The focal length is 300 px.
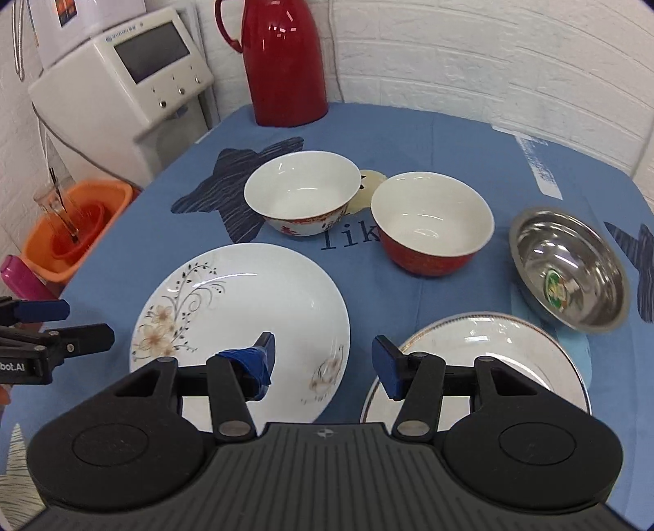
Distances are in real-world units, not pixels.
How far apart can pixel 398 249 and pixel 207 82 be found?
56.7 centimetres

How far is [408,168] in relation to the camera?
14.80 inches

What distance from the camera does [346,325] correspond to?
0.210 meters

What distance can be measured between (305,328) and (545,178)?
409 millimetres

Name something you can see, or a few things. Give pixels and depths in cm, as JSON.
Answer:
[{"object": "rimmed plate", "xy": [491, 343], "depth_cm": 20.1}, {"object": "red bowl", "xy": [433, 229], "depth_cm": 28.8}, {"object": "white appliance", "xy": [123, 82], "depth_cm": 35.9}, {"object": "steel bowl", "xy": [572, 270], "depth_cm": 23.5}, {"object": "floral plate", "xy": [241, 327], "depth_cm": 24.4}, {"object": "red thermos", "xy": [286, 61], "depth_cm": 40.7}]

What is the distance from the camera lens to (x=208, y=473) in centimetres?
4.1

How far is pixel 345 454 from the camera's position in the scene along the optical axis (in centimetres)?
4.8

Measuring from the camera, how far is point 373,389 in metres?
0.180

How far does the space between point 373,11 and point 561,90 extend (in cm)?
36.3

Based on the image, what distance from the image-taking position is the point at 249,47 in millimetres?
394

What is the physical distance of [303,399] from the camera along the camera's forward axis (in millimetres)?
197

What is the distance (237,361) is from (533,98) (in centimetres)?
60.4

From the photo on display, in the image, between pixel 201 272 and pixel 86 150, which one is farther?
pixel 86 150

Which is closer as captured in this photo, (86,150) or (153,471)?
(153,471)

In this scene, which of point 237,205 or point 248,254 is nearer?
point 248,254

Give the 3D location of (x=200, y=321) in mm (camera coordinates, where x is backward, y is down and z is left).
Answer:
(-247, 49, 111)

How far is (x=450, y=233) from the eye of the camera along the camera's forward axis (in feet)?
0.914

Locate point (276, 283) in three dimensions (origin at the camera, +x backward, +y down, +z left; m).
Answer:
(-0.255, 0.015, 0.042)
